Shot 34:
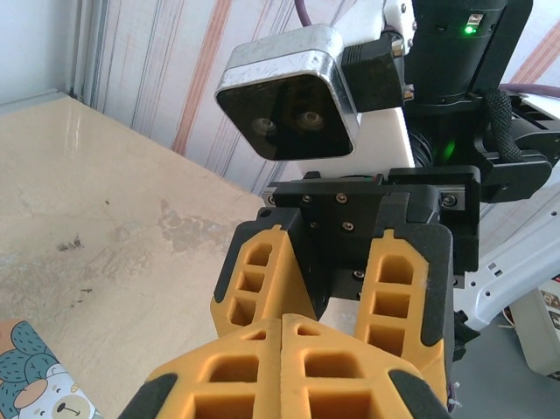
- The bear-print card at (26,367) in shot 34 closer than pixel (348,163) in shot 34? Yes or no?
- no
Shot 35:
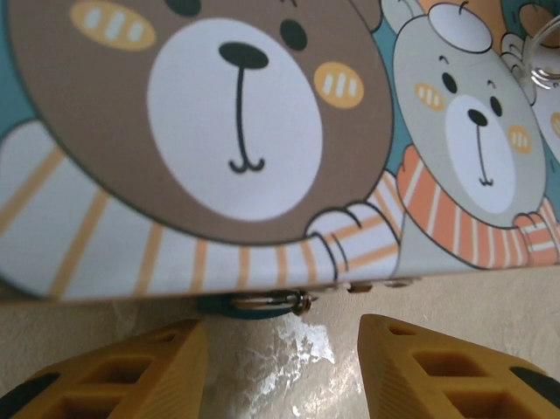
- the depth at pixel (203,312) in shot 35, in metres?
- approx. 0.105 m
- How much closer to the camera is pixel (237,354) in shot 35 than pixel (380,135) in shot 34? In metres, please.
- 0.030 m
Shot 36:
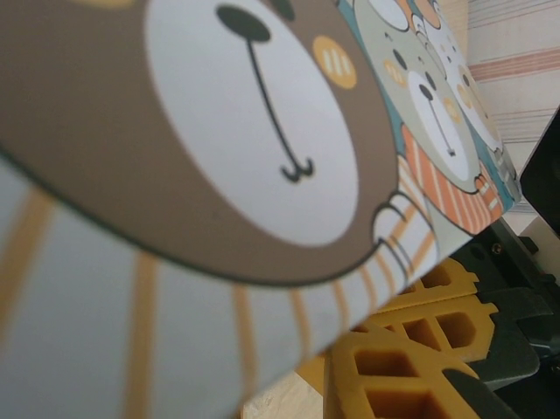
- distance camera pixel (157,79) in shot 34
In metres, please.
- approx. 0.712 m
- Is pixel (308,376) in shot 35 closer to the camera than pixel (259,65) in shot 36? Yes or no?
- no
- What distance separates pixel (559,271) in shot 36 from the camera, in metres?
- approx. 0.122 m
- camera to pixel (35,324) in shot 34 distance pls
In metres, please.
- approx. 0.348 m
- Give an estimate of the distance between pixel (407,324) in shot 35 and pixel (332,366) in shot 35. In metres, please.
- approx. 0.050 m
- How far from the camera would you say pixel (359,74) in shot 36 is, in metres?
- approx. 0.070 m
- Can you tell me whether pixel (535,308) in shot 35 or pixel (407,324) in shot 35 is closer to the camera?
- pixel (407,324) in shot 35
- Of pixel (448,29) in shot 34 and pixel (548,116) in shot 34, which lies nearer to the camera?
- pixel (448,29) in shot 34
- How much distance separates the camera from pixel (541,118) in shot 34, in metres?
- approx. 0.224 m
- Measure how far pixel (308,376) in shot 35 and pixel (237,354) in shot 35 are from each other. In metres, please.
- approx. 0.027 m
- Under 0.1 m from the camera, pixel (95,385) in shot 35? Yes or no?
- yes
